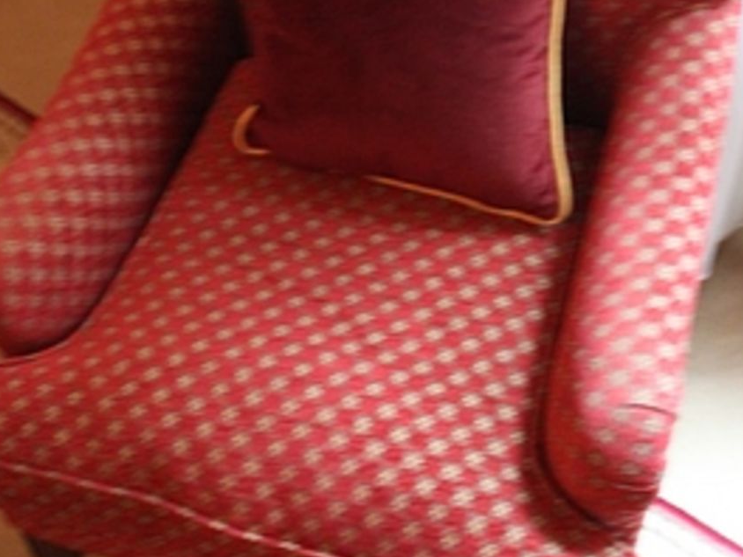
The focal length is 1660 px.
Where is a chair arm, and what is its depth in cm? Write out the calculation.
Position in the image: (638, 274)
Opposite edges: (593, 516), (700, 10)
Size in the image = sqrt((700 - 593)^2 + (516 - 10)^2) = 517 px
True size: about 51.3 cm
Depth = focal length * true size / size in the image = 1660 * 51.3 / 517 = 164.7 cm
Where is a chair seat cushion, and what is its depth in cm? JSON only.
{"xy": [318, 414], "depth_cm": 167.5}
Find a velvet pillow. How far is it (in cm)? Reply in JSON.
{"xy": [414, 26], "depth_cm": 175.7}
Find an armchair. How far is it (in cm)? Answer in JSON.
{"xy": [343, 289], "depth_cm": 178.1}
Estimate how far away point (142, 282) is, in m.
1.81
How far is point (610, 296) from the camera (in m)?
1.62
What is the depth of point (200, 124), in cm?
202.1
